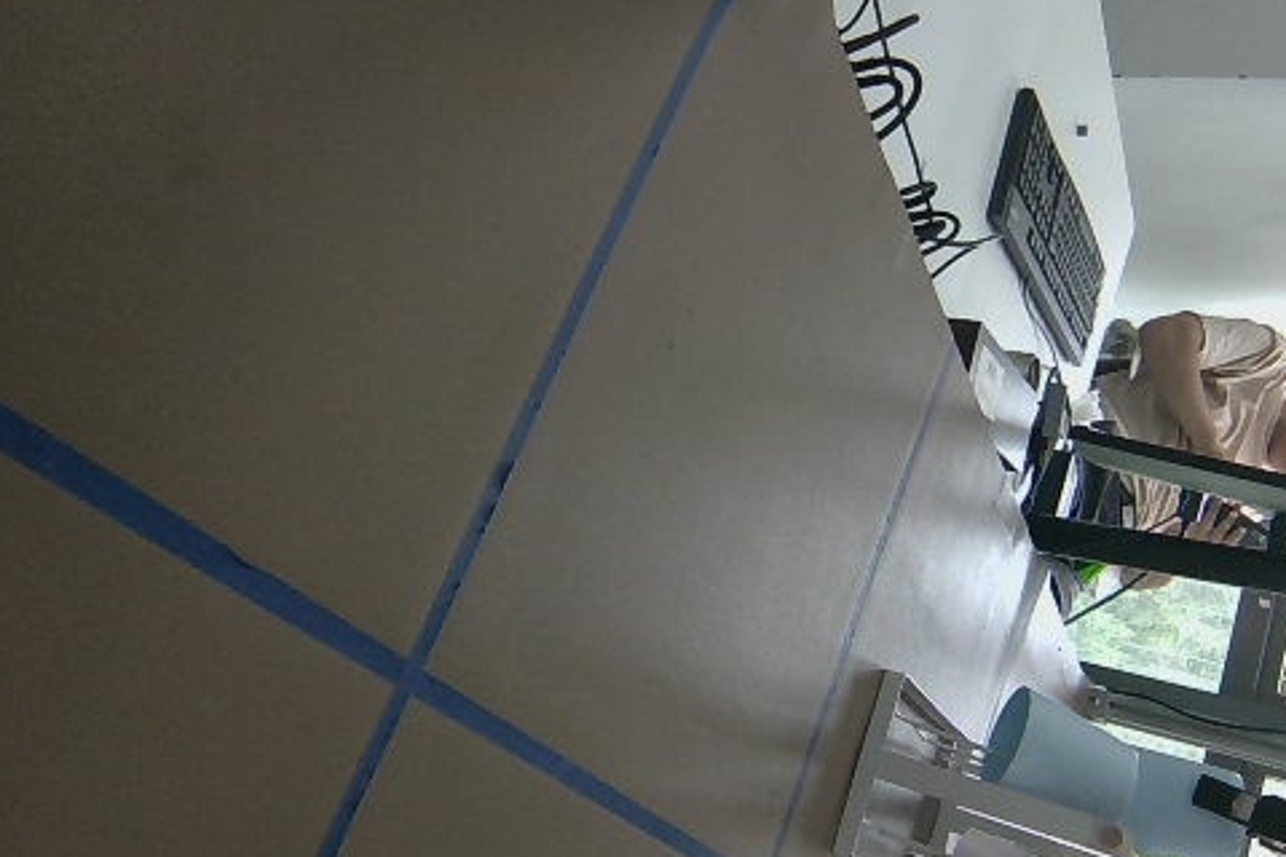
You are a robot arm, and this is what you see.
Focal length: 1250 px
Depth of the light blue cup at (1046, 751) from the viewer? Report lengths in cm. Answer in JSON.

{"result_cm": 81.3}

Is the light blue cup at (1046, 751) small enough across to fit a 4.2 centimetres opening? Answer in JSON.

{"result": false}

